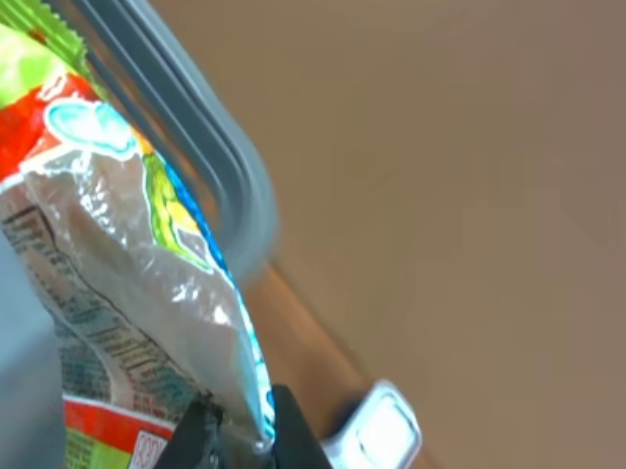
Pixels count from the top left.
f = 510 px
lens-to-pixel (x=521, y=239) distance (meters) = 0.575
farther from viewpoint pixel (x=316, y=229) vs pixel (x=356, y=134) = pixel (x=316, y=229)
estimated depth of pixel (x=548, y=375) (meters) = 0.655
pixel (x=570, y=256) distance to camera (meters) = 0.562
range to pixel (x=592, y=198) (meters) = 0.522
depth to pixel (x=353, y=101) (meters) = 0.569
